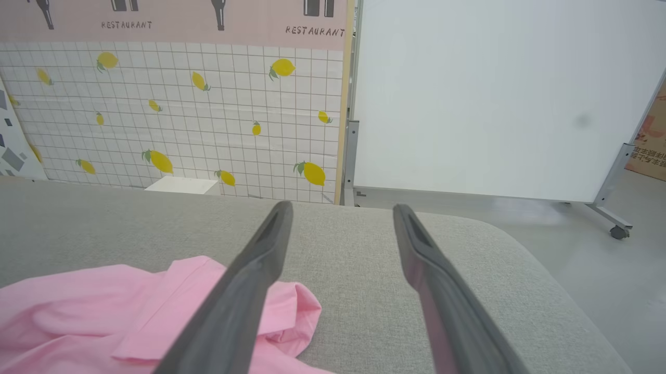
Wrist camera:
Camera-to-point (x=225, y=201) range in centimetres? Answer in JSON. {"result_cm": 44.3}
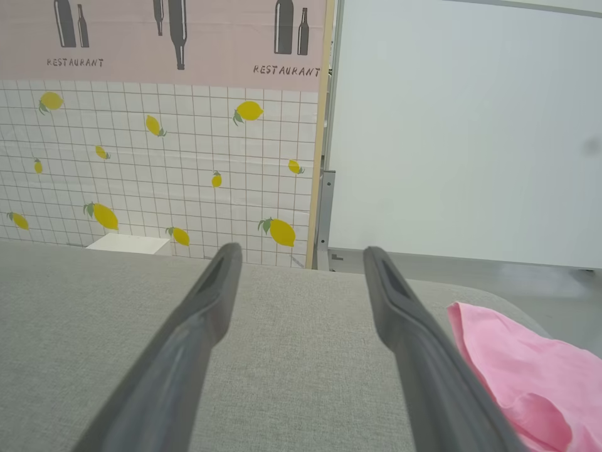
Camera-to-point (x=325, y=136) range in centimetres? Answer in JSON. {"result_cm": 91.6}
